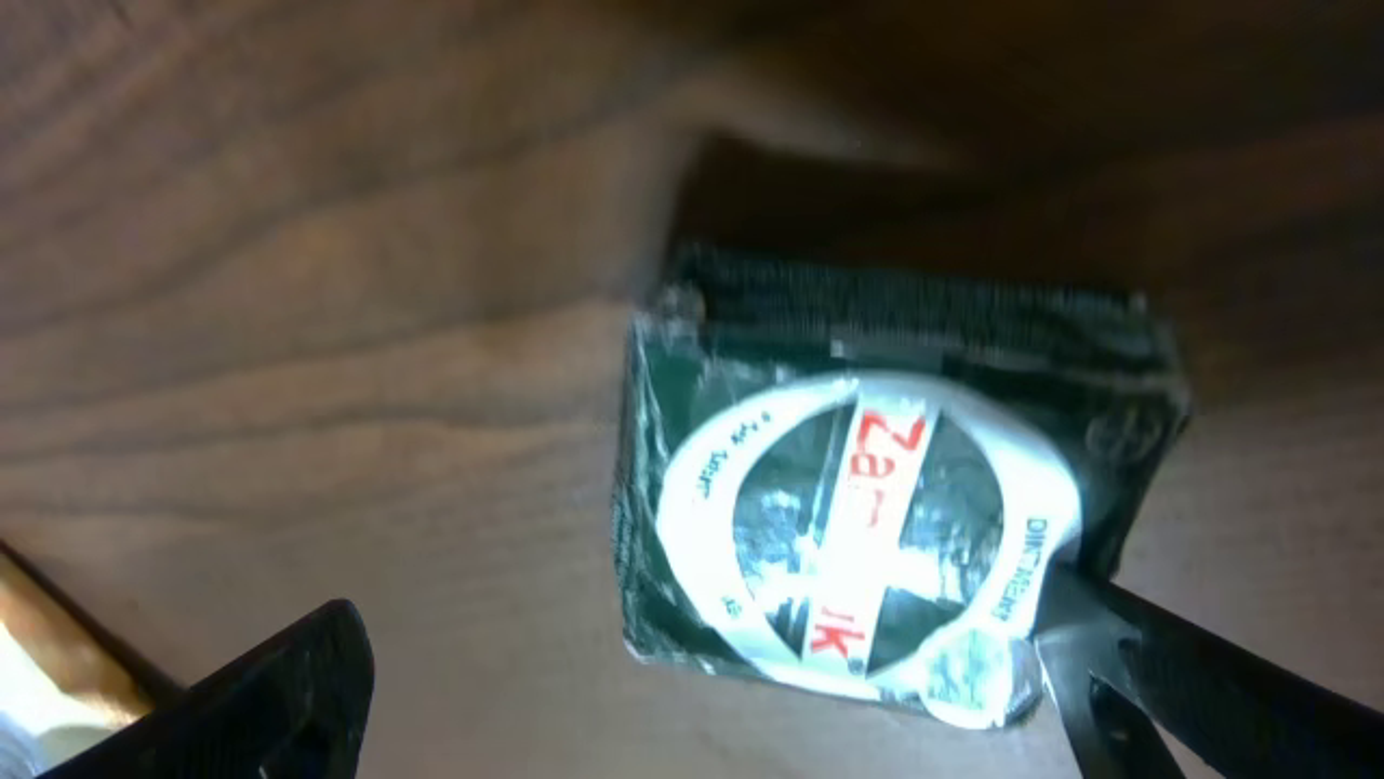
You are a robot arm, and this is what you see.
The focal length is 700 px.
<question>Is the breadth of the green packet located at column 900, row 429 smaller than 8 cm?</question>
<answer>yes</answer>
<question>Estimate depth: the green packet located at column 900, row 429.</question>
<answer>86 mm</answer>
